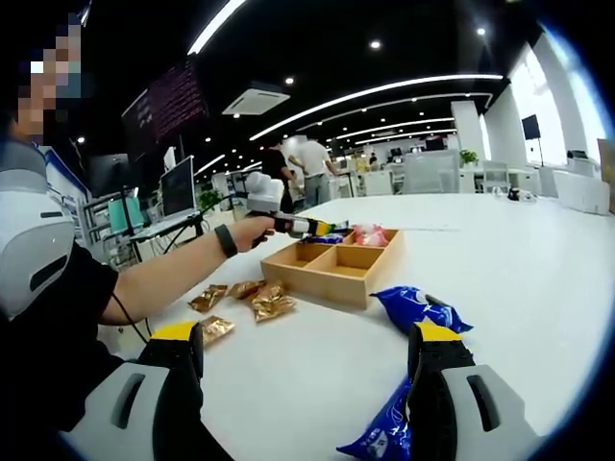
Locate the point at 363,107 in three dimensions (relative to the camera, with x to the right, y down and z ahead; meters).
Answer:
(1.475, -3.268, 4.311)

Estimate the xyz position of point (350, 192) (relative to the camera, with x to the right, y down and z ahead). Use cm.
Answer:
(88.4, -83.7, 395.0)

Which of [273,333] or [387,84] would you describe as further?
[387,84]

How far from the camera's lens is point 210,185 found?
17.033 feet

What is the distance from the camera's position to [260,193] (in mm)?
371

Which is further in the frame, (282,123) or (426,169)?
(282,123)

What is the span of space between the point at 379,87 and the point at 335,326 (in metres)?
4.294

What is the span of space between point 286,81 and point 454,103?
4491 mm

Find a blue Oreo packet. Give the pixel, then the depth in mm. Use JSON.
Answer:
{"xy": [418, 307], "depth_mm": 177}

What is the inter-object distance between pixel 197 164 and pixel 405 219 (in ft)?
19.472

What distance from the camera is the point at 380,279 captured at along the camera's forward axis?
281 mm

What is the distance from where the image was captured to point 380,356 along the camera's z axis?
168 millimetres

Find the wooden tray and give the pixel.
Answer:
(332, 269)

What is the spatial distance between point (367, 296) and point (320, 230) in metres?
0.193

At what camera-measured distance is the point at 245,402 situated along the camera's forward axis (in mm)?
136

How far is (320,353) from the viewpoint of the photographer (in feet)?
0.628

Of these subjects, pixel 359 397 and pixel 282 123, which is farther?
pixel 282 123

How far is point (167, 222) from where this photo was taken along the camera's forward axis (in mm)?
738

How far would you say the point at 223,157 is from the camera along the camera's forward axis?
505.9 centimetres
